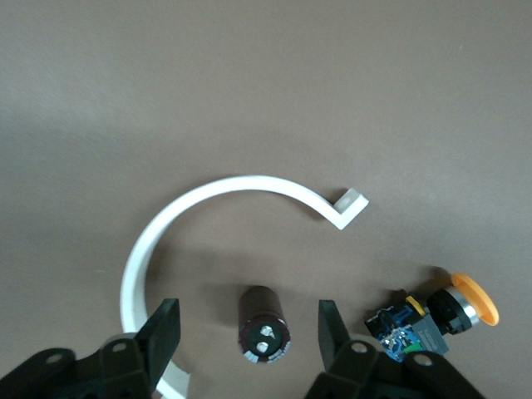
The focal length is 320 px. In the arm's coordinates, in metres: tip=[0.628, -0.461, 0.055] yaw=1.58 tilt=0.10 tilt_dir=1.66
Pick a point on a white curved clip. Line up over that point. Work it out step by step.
White curved clip: pixel (211, 195)
Spot straight below the gripper: (247, 309)
Offset right in the picture ≈ -0.019 m
Offset up in the picture ≈ 0.065 m
Picture right, in the arm's axes = (cos(yaw), sin(yaw)) = (cos(1.58), sin(1.58)) = (-0.009, 1.000)
Picture up, in the arm's axes = (-sin(yaw), cos(yaw)) = (-1.000, -0.009)
Move = offset right · picture right + offset up · picture up = -0.019 · (-0.009, 1.000) + 0.065 · (-1.000, -0.009) = (-0.065, -0.020) m
Goal = tip + move = (0.628, -0.461) + (-0.065, -0.020) = (0.563, -0.481) m
Length of the move = √((-0.065)² + (-0.020)²) = 0.068 m
Lined up before moving (within 0.02 m)? 0.068 ≥ 0.02, so no
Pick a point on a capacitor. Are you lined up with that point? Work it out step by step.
Capacitor: pixel (263, 325)
Spot straight below the gripper: (247, 309)
Offset right in the picture ≈ 0.009 m
Offset up in the picture ≈ -0.004 m
Picture right, in the arm's axes = (cos(yaw), sin(yaw)) = (cos(1.58), sin(1.58)) = (-0.009, 1.000)
Picture up, in the arm's axes = (-sin(yaw), cos(yaw)) = (-1.000, -0.009)
Move = offset right · picture right + offset up · picture up = 0.009 · (-0.009, 1.000) + (-0.004) · (-1.000, -0.009) = (0.004, 0.009) m
Goal = tip + move = (0.628, -0.461) + (0.004, 0.009) = (0.632, -0.452) m
Length of the move = √(0.004² + 0.009²) = 0.010 m
Lined up (within 0.02 m)? 0.010 < 0.02, so yes
